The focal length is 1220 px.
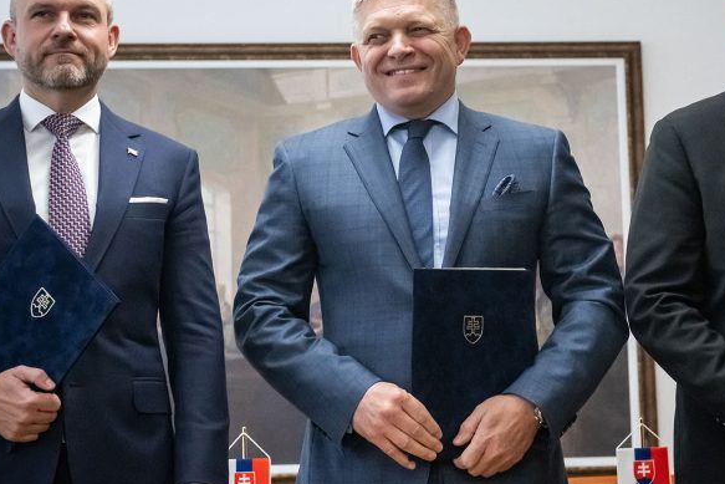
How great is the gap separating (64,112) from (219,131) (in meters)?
2.22

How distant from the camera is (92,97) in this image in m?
2.41

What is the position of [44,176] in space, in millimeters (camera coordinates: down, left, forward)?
(-122, 585, 2275)

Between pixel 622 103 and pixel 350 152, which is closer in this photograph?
pixel 350 152

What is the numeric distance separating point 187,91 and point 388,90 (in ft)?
7.76

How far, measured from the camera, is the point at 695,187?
2.31 meters

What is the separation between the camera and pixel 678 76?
4621mm

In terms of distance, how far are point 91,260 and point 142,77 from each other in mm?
2503

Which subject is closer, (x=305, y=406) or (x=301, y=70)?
(x=305, y=406)

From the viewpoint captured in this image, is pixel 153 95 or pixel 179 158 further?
pixel 153 95

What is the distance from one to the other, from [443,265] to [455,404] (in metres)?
0.26

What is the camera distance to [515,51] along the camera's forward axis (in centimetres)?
457

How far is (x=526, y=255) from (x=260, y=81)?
97.9 inches

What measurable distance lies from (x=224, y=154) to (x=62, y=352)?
2529mm

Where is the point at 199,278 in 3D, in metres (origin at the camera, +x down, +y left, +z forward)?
(0.07, 0.31, 2.32)

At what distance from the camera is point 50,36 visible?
2.32 meters

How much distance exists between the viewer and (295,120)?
454 cm

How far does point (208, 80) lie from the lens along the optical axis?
4557 mm

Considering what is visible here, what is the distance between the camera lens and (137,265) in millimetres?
2218

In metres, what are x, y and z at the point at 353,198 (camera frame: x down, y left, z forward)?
(-0.08, 0.02, 2.25)

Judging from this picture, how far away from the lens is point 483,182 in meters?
2.24
